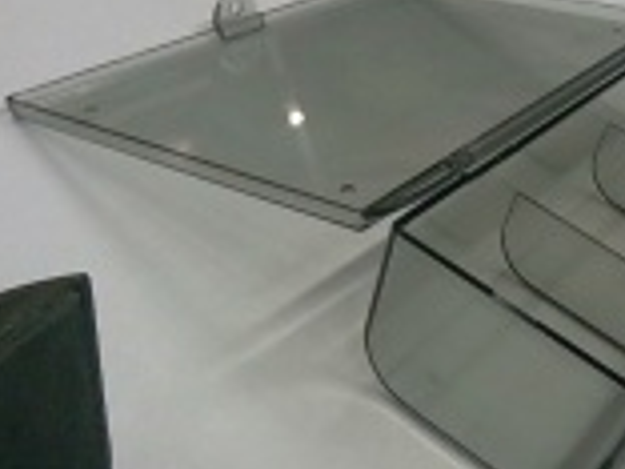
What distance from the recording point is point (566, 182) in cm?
26.6

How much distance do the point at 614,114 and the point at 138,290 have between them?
15.3 cm

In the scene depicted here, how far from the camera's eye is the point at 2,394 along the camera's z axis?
7.4 cm

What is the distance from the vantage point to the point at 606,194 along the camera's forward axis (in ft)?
0.91

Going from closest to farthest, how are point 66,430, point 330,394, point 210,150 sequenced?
point 66,430 → point 330,394 → point 210,150

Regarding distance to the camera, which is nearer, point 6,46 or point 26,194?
point 26,194

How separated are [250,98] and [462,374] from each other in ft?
0.43

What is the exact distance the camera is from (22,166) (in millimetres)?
240

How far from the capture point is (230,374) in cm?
19.9

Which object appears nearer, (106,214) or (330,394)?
(330,394)

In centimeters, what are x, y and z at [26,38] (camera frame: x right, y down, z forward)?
(-8.6, -6.0, 28.7)

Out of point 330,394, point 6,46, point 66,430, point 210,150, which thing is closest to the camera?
point 66,430

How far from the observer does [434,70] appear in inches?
12.56

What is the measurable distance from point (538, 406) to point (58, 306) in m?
0.11

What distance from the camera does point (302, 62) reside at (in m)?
0.30

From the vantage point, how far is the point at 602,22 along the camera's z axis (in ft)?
1.18

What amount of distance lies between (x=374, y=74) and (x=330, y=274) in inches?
4.08

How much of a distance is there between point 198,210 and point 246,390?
62 mm

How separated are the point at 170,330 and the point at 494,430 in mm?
77

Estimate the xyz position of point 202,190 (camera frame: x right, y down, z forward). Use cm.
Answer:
(-2.9, -1.2, 24.6)

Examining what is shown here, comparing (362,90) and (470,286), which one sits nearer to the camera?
(470,286)

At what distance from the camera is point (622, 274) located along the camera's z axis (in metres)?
0.25

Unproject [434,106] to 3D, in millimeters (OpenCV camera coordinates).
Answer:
(43, -44, 299)
